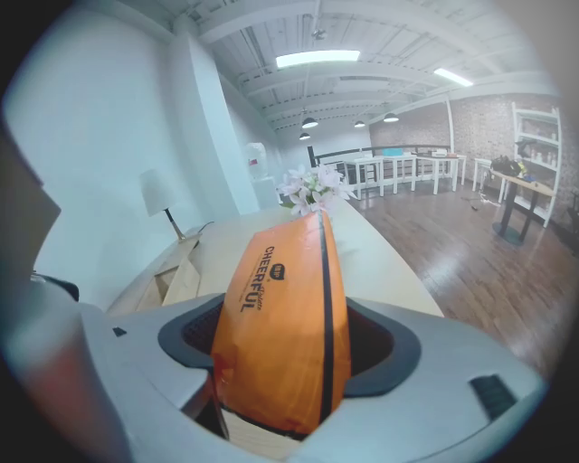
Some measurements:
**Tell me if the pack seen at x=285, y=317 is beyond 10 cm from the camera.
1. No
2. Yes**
1

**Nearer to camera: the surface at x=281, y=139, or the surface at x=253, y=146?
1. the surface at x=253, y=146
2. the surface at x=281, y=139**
1

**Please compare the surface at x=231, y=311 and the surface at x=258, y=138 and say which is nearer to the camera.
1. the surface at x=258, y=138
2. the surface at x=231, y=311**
2

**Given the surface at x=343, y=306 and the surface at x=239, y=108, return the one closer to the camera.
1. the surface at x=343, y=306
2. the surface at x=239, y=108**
1

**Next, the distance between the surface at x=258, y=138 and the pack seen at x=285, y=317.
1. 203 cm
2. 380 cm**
2

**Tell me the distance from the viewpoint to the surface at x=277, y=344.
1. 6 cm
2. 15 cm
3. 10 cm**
1

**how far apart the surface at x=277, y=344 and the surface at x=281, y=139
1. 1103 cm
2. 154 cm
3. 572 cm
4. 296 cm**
3

